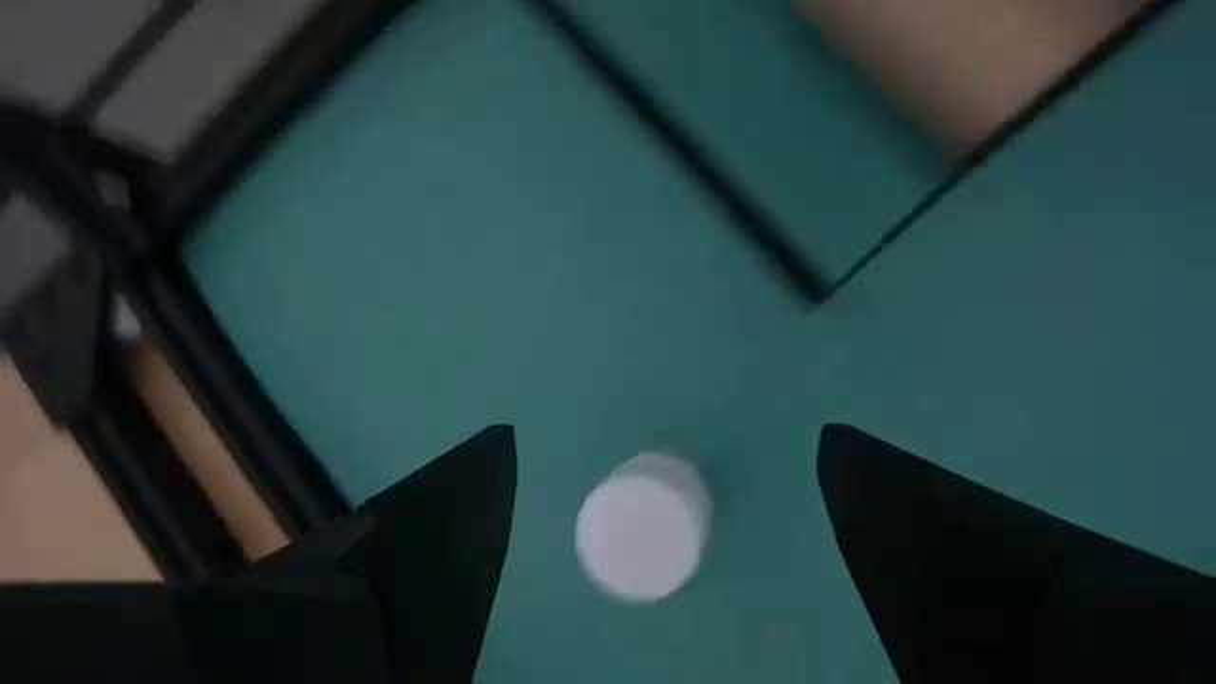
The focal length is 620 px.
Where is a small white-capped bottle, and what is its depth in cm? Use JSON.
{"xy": [645, 529], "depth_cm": 14.4}
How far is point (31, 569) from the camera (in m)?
0.233
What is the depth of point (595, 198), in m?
0.221
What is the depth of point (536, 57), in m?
0.228
